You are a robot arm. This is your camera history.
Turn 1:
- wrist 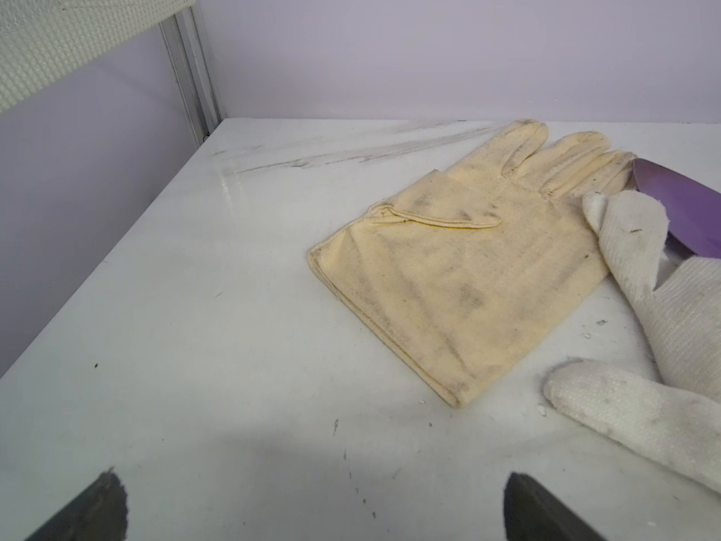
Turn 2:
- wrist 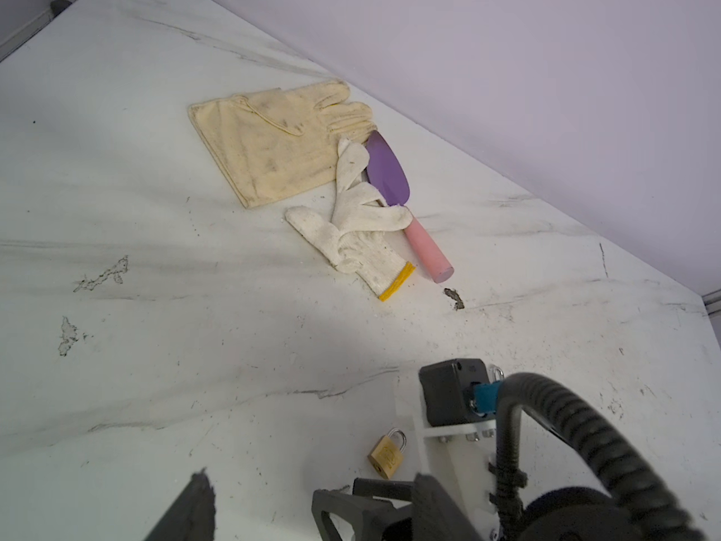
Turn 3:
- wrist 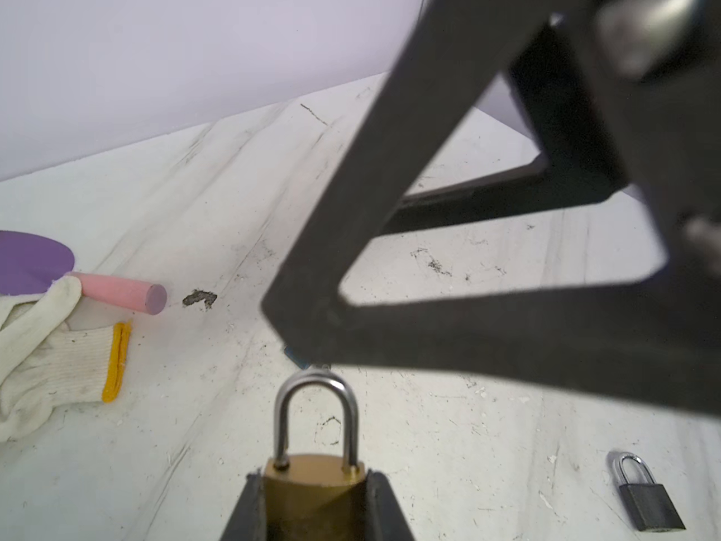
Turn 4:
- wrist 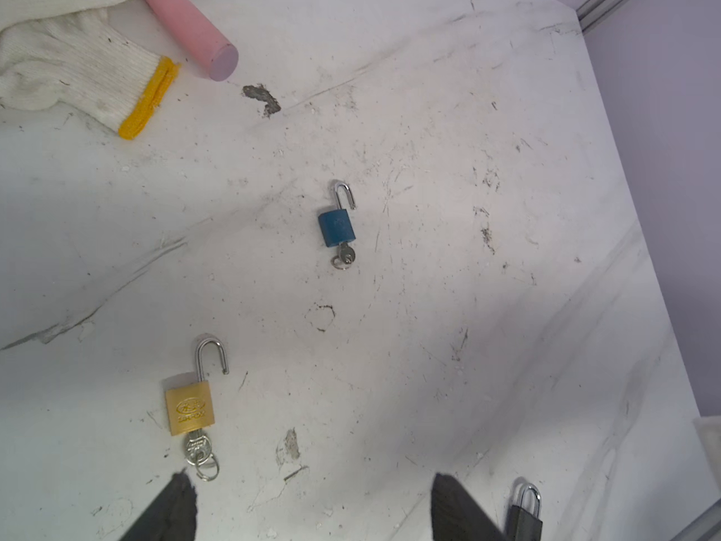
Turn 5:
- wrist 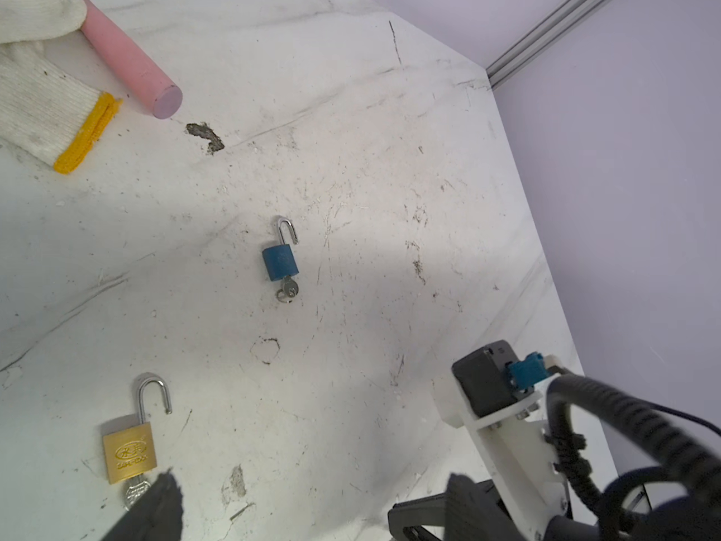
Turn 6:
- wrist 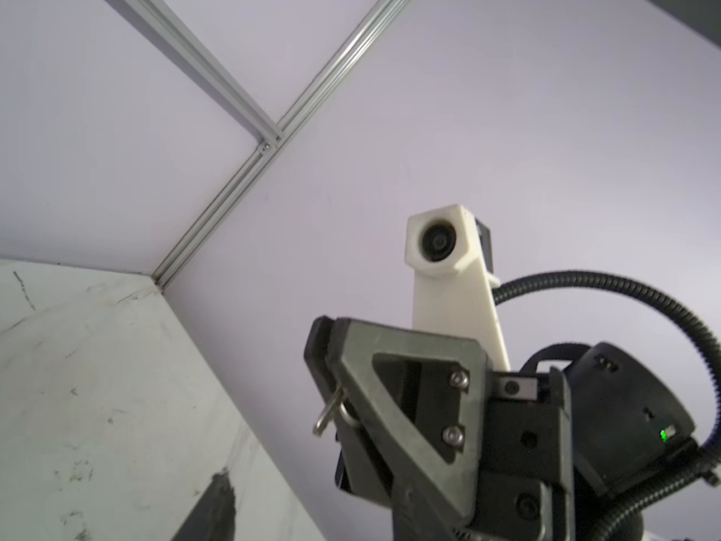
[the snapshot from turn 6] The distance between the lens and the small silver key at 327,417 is 13.1cm.
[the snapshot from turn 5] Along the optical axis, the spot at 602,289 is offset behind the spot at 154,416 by 46.9cm.
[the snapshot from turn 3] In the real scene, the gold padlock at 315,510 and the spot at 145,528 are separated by 23.0cm, point to point.
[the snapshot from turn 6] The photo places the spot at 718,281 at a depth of 62.0cm.
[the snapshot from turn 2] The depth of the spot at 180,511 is 7.4cm.
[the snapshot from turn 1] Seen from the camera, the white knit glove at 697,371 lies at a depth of 18.0cm.
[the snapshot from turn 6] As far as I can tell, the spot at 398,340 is 13.8cm from the camera.
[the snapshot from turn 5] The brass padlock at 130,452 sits 19.3cm from the camera.
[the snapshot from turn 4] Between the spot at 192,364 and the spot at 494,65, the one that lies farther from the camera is the spot at 494,65.
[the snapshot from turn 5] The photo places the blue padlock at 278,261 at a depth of 29.9cm.
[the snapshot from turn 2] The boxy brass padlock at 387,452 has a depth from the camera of 33.2cm.
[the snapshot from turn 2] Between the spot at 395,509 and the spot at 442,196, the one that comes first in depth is the spot at 395,509.
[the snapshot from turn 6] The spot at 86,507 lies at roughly 35.9cm from the camera.
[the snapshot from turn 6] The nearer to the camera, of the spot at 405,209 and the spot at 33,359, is the spot at 33,359.
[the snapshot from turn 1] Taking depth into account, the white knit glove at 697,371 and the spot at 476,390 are 9.2cm apart.
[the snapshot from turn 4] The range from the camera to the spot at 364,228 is 32.3cm.
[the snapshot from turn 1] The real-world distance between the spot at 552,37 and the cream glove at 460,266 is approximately 25.0cm.
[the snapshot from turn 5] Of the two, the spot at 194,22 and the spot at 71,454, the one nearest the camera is the spot at 71,454.
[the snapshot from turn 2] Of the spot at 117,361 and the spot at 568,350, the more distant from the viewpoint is the spot at 568,350.
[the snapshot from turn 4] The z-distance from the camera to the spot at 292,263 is 27.7cm.
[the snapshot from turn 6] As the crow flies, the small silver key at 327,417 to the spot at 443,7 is 79.7cm.
